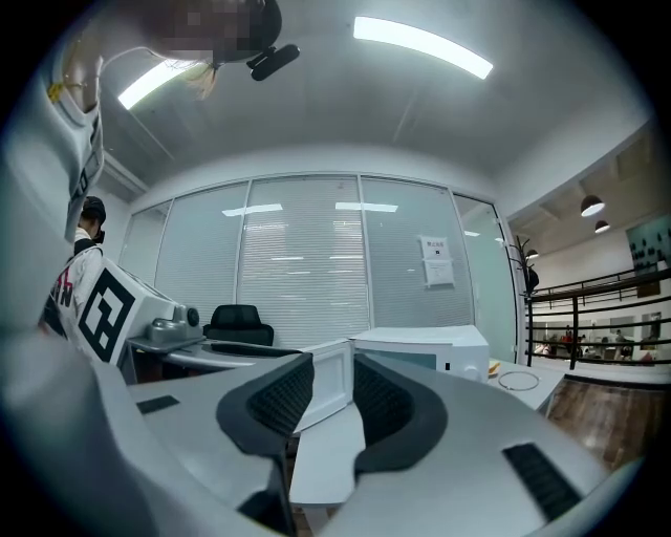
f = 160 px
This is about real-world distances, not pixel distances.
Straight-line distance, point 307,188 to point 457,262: 5 ft.
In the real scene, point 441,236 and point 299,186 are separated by 5 ft, point to point.
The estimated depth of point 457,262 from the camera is 4 ft.
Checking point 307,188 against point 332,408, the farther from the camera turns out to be point 307,188.
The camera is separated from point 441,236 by 4 ft.
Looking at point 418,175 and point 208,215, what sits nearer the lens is point 208,215.
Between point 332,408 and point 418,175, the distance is 7 ft.
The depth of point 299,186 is 4 ft.
